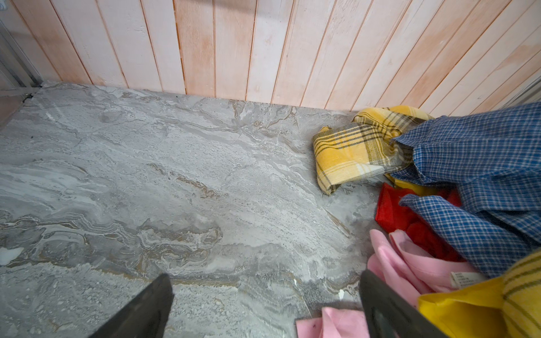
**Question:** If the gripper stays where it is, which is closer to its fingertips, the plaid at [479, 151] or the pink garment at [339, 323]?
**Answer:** pink garment

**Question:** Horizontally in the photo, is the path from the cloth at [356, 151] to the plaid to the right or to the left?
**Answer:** right

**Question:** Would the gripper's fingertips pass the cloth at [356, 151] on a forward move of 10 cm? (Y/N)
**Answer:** N

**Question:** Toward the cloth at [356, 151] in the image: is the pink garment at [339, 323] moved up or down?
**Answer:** up

